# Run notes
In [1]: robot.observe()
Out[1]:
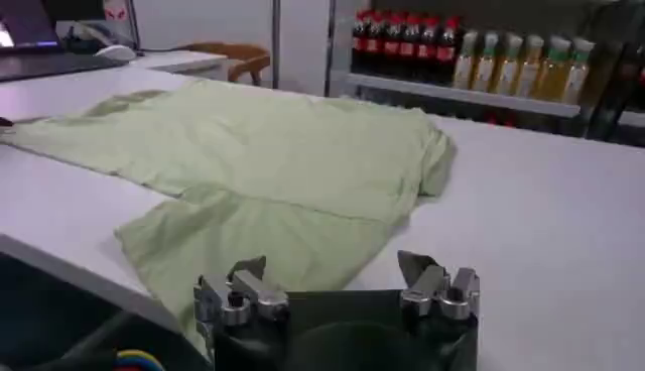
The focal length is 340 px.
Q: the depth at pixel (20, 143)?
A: 40.6 cm
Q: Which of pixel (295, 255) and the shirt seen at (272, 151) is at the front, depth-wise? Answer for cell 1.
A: Pixel (295, 255)
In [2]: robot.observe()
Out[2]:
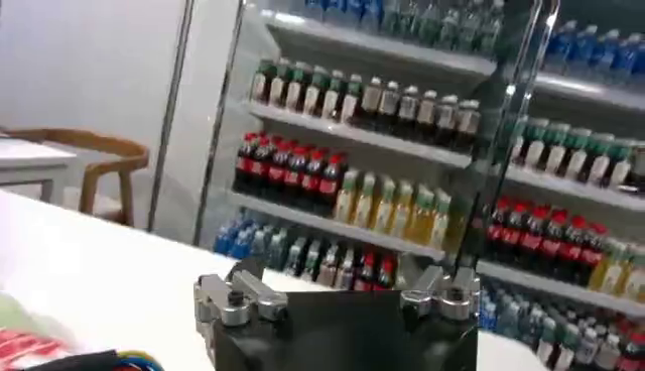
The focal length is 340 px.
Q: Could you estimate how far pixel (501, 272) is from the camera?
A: 117.8 cm
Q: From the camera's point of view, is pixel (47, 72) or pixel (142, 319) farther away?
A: Pixel (47, 72)
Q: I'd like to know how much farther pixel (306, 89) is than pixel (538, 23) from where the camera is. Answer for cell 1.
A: 75.6 cm
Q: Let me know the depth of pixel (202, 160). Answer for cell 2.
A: 194.8 cm
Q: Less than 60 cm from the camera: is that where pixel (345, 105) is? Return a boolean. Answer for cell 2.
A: False
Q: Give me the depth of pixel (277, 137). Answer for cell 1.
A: 48.7 cm
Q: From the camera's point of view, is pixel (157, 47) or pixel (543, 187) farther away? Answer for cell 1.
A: Pixel (157, 47)
